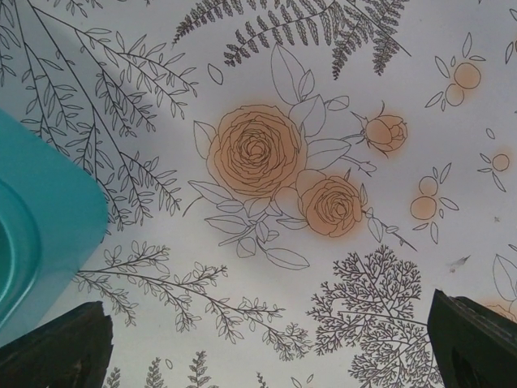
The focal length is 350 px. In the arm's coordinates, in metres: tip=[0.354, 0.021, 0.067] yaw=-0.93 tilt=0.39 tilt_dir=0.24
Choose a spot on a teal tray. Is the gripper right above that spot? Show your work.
Teal tray: at (16, 234)
Spot straight below the gripper: (257, 262)
Error right in the picture ≈ -0.066 m
Error up in the picture ≈ 0.025 m
Picture right, in the arm's axes = (cos(yaw), sin(yaw)) = (cos(-0.93), sin(-0.93)) = (0.598, -0.802)
Picture up, in the arm's axes = (-sin(yaw), cos(yaw)) = (0.802, 0.598)
Move = error right · picture right + error up · picture up = -0.066 · (0.598, -0.802) + 0.025 · (0.802, 0.598) = (-0.019, 0.068) m
Target = tip + move = (0.354, 0.021) + (-0.019, 0.068) = (0.335, 0.089) m
Length of the move = √((-0.019)² + 0.068²) = 0.071 m
Lined up (within 0.02 m)? 0.071 ≥ 0.02, so no
